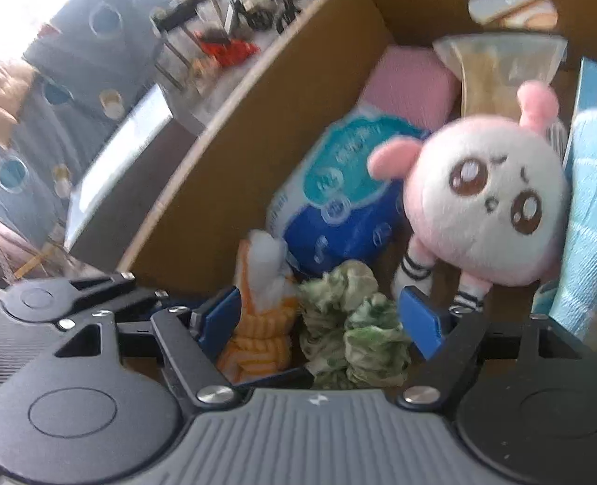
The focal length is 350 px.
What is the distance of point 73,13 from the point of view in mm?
1427

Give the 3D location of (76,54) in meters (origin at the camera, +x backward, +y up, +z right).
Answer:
(-1.563, 1.088, -1.367)

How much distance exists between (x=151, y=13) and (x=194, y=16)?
0.397 meters

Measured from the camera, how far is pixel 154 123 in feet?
3.035

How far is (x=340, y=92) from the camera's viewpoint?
29.5 centimetres

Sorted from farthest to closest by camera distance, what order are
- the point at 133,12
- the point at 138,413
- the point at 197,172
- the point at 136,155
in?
the point at 133,12, the point at 136,155, the point at 197,172, the point at 138,413

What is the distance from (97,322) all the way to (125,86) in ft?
7.438

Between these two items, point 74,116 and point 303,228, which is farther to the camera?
point 74,116

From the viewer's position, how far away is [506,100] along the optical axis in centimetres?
21.9

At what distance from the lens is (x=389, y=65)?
0.306m

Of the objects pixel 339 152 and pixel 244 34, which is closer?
pixel 339 152

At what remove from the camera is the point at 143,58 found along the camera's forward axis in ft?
6.011

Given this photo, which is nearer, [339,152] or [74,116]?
[339,152]

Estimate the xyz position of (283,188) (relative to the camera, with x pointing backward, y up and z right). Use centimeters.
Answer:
(-27.6, 4.3, -1.2)

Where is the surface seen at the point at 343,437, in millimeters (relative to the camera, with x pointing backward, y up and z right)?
(-50, -32, 7)

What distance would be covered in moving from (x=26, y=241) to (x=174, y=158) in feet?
5.590

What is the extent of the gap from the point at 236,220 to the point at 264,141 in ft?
0.210

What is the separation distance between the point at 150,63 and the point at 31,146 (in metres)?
0.936

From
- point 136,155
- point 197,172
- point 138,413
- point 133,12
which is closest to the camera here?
point 138,413

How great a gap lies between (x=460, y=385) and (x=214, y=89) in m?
2.098

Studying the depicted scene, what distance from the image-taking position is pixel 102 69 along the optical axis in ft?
5.590

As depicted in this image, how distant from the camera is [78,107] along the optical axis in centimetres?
171.1

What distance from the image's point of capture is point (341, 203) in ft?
0.794
